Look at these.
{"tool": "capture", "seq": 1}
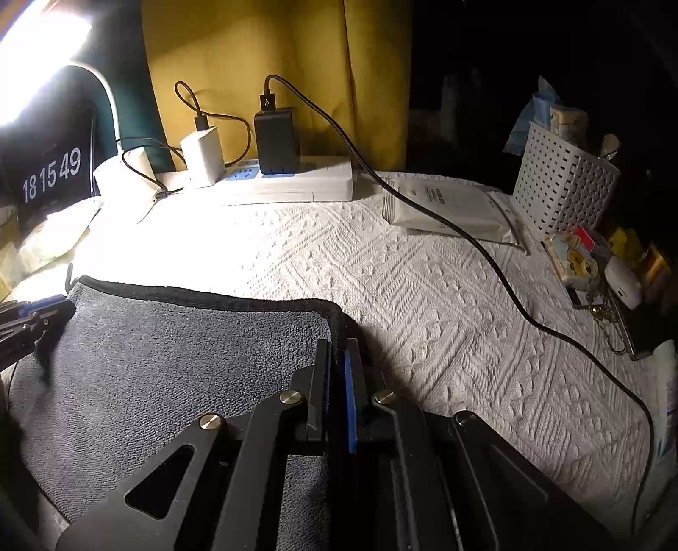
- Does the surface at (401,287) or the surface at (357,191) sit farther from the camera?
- The surface at (357,191)
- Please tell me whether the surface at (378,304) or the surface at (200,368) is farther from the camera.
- The surface at (378,304)
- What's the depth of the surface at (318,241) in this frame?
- 8.5 inches
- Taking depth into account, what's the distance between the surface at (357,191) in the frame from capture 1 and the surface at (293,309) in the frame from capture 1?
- 6.8 inches
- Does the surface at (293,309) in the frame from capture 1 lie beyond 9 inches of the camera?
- Nope
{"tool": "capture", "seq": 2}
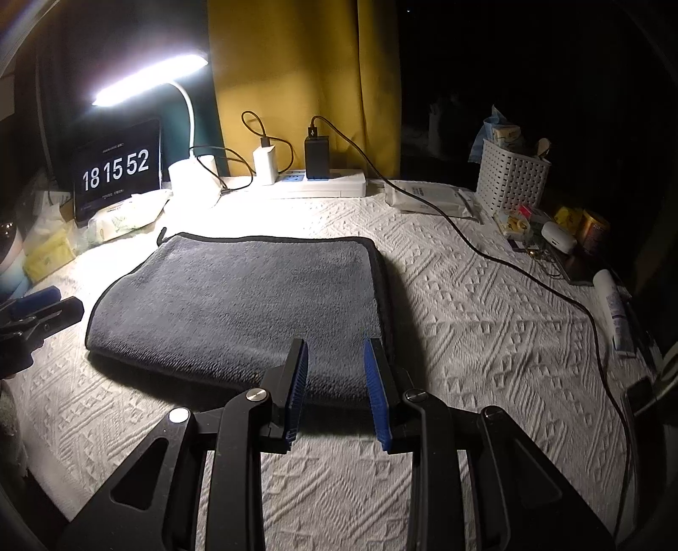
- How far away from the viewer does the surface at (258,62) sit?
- 12.0 inches
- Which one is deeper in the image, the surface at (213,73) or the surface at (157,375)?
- The surface at (213,73)
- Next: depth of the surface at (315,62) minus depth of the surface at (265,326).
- 4.2 inches
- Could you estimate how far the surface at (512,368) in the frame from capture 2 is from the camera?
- 6.6 inches
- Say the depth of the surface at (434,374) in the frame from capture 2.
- 6.9 inches
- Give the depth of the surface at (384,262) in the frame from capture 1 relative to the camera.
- 7.8 inches
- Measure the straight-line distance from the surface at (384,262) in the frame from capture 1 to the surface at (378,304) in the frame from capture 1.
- 1.6 inches
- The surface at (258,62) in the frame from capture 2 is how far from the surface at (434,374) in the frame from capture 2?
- 19.1 inches
